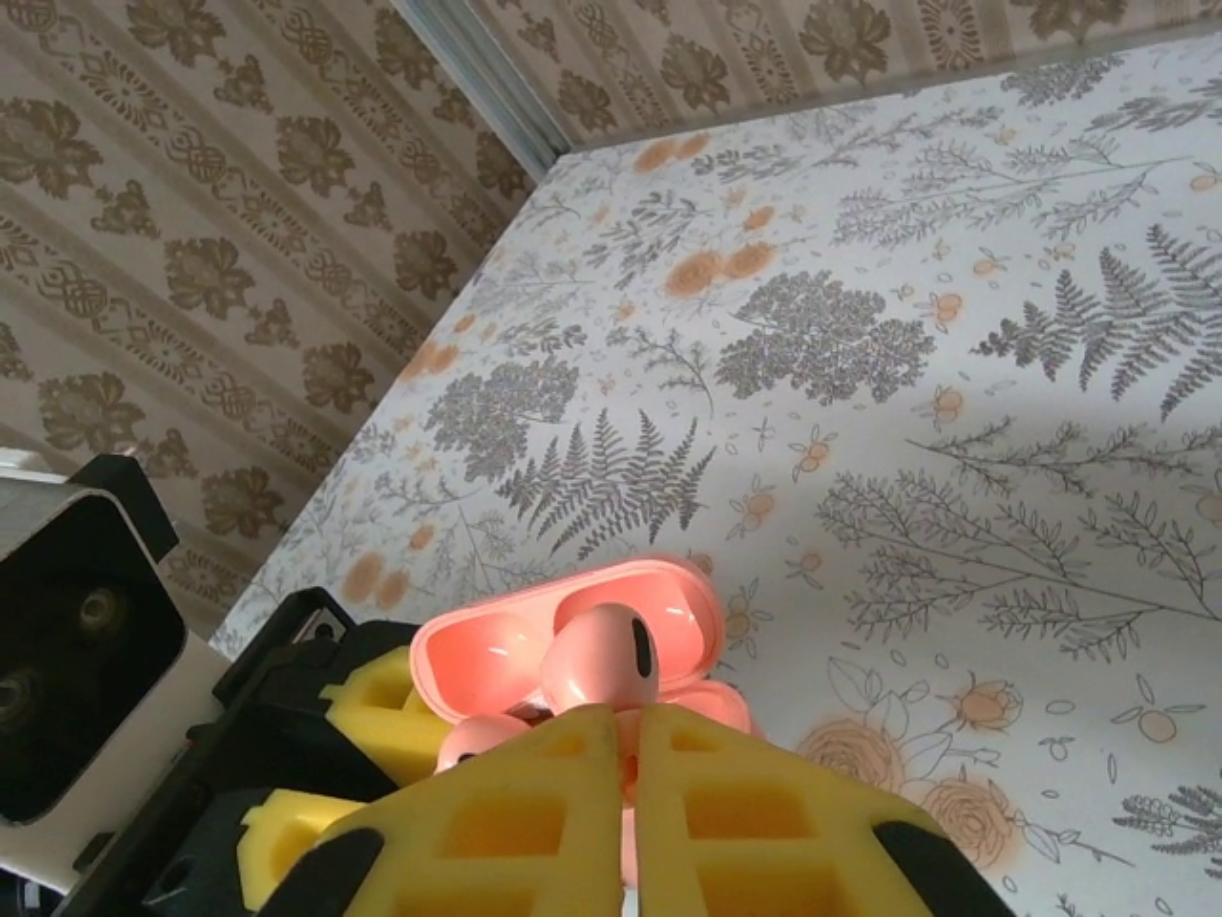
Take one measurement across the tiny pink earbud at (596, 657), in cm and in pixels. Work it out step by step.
Actual span: about 1.5 cm
Edge pixels: (543, 661), (655, 654)
Span in the image = sqrt((655 - 543)^2 + (661 - 654)^2) = 112 px
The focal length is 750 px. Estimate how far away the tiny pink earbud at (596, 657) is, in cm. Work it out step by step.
Distance = focal length * actual span / span in the image = 750 * 1.5 / 112 = 10.0 cm
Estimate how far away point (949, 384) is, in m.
0.333
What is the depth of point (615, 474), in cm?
42.7
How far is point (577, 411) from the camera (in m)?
0.481
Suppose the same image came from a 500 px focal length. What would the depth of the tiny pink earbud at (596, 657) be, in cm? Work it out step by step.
Distance = focal length * actual span / span in the image = 500 * 1.5 / 112 = 6.7 cm
